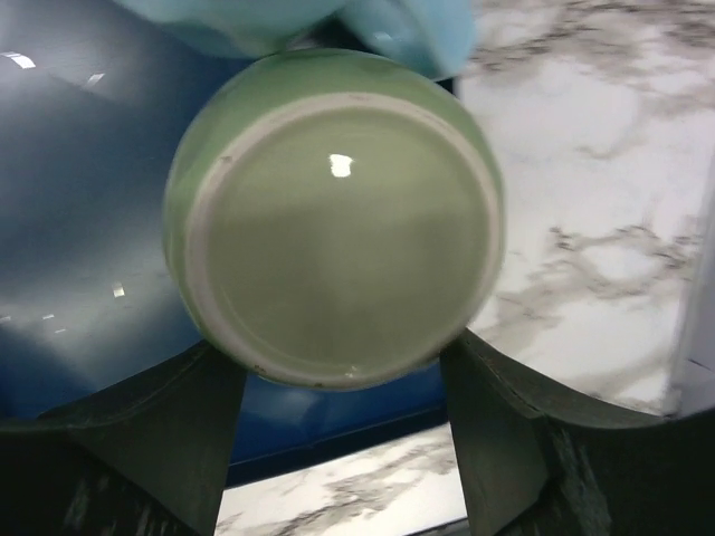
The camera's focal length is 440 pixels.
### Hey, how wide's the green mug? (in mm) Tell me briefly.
It's about 80 millimeters across.

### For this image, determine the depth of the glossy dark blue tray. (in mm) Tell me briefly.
Approximately 148 millimeters.

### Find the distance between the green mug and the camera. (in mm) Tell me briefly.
It's 97 millimeters away.

